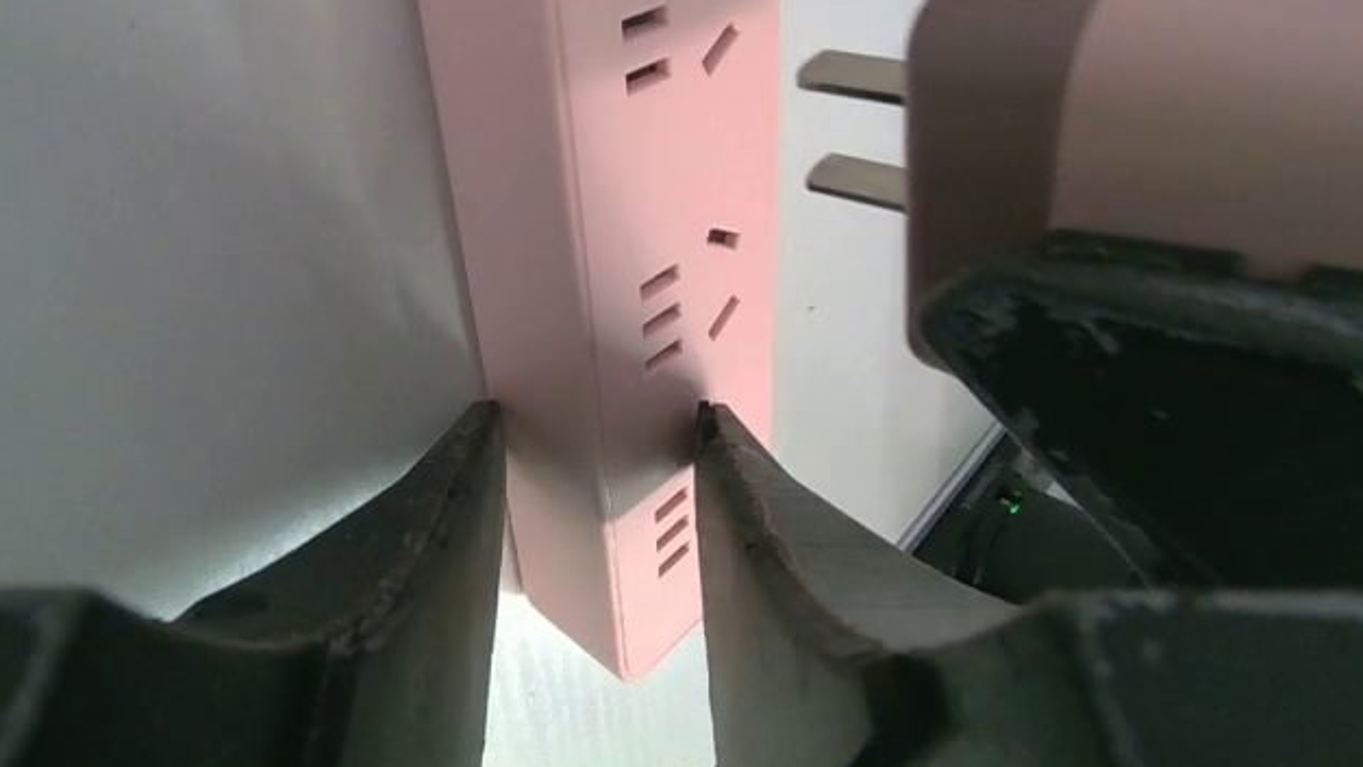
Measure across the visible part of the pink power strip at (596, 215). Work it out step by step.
Actual size: about 4.6 cm
Opposite edges: (460, 239), (775, 185)
Apparent size = sqrt((775 - 460)^2 + (239 - 185)^2) = 320 px
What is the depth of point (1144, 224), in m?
0.068
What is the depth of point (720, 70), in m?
0.121
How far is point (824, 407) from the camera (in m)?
0.257
